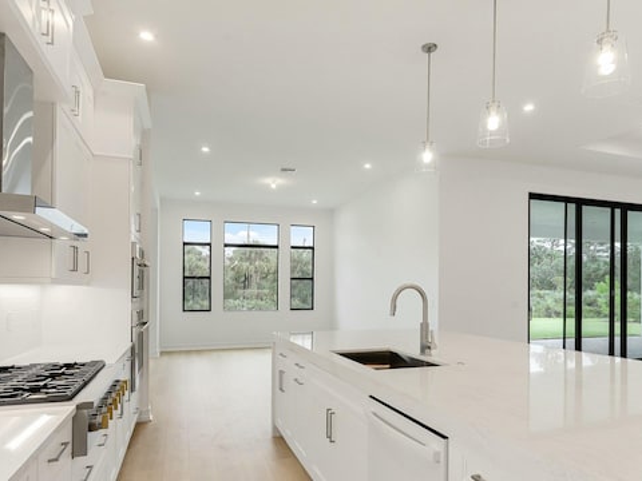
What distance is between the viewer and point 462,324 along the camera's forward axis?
579cm

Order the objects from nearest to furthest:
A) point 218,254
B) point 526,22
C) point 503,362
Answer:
point 503,362, point 526,22, point 218,254

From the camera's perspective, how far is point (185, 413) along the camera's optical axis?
456cm

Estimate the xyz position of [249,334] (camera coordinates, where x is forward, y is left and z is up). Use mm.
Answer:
(9347, 1418, -1881)

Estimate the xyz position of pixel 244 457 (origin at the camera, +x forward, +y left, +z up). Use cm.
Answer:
(341, 56, -158)

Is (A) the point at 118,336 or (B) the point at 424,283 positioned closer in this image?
(A) the point at 118,336

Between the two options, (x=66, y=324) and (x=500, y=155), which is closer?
(x=66, y=324)

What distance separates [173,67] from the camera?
11.4ft

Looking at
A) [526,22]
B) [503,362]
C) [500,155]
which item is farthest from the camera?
[500,155]

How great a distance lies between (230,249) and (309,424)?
6.85 metres

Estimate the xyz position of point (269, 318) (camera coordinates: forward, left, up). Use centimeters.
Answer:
(952, 104, -159)

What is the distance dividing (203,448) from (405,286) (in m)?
2.13

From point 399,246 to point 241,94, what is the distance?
11.9 ft

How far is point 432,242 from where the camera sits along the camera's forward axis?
5.88m

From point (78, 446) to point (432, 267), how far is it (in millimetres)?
4759

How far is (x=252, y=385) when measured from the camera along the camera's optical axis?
19.0ft

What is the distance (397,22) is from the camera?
9.19ft

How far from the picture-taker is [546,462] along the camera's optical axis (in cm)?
103

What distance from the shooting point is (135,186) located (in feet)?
12.4

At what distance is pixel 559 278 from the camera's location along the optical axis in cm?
638

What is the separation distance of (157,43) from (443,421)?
2.91m

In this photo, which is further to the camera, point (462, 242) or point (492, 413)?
point (462, 242)

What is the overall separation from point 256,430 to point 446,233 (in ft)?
10.7
